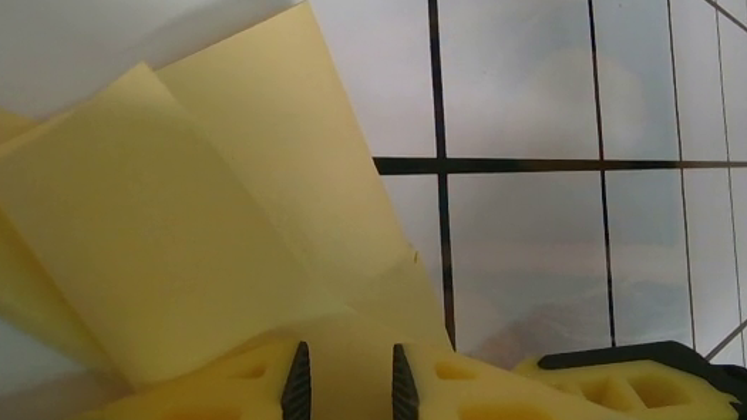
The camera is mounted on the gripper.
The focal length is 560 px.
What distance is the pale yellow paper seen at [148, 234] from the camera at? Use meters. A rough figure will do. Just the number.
0.08
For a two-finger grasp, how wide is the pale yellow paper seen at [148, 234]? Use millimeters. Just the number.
30
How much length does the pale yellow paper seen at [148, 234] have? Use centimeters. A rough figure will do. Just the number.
4
